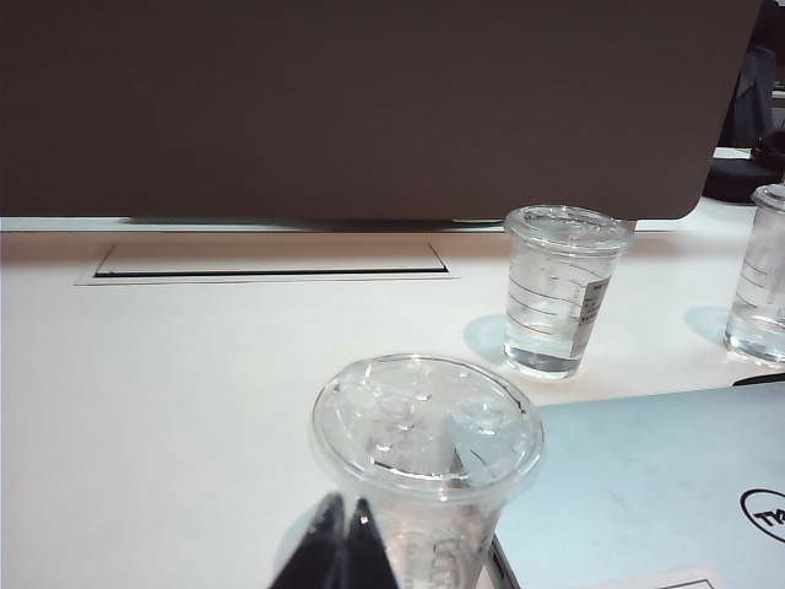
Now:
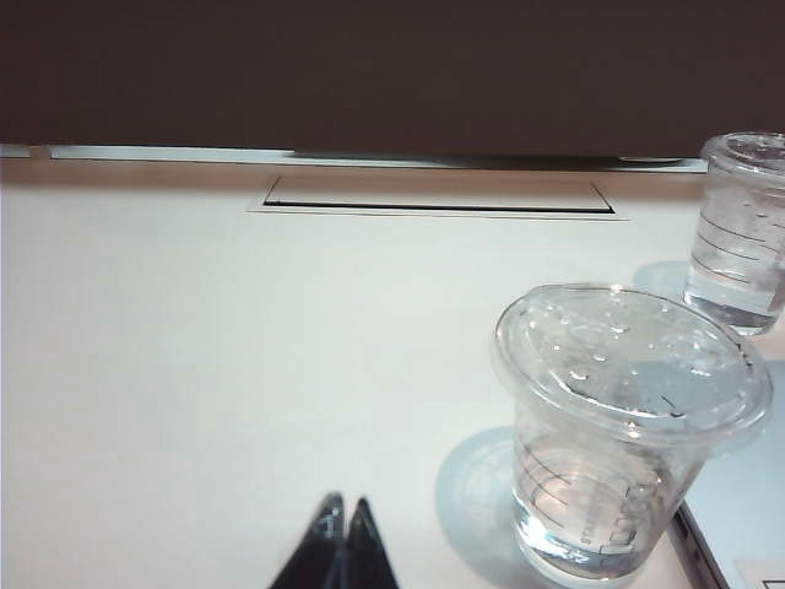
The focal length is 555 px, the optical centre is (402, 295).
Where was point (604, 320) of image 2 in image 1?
[410, 390]
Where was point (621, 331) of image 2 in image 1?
[424, 399]
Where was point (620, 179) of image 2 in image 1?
[453, 239]
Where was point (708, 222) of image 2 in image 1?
[515, 284]
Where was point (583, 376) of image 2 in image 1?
[387, 447]
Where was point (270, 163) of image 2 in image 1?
[104, 231]
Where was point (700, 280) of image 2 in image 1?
[516, 333]
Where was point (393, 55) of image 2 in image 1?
[230, 126]
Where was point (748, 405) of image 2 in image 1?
[525, 455]
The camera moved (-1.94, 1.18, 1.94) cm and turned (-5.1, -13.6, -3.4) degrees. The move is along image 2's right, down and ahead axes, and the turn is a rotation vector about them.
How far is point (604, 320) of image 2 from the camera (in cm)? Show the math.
Match in image 1: (410, 390)
Lens distortion: small
Corrected for the turn = (410, 390) rotated by (5.1, 13.6, 3.4) degrees = (540, 346)
Disparity in x = 540 - 604 = -64 px
Pixels from centre = 540 - 402 = 138 px
Depth = (focal length * move right - pixels from centre * move ahead) / disparity = (555 * (-1.94) - 138 * 1.94) / (-64) = (-1076.7 - 267.72) / (-64) = -1344.42 / (-64) = 21.0 cm
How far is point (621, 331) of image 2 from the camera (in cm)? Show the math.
Match in image 1: (424, 399)
Lens distortion: small
Corrected for the turn = (424, 399) rotated by (5.1, 13.6, 3.4) degrees = (554, 356)
Disparity in x = 554 - 621 = -67 px
Pixels from centre = 554 - 402 = 152 px
Depth = (focal length * move right - pixels from centre * move ahead) / disparity = (555 * (-1.94) - 152 * 1.94) / (-67) = (-1076.7 - 294.88) / (-67) = -1371.58 / (-67) = 20.5 cm
